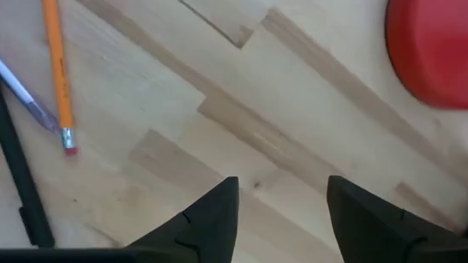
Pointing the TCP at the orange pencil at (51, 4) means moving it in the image up.
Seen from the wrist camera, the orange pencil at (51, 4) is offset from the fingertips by 6 in left.
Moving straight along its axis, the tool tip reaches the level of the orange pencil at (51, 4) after 5 in.
